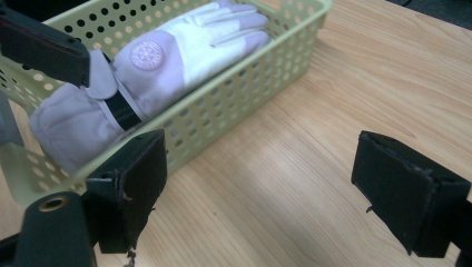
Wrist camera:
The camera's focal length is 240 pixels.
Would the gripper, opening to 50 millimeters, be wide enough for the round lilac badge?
yep

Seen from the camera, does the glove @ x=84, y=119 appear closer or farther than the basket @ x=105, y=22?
closer

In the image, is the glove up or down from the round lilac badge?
down

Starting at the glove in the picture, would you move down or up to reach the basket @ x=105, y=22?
up

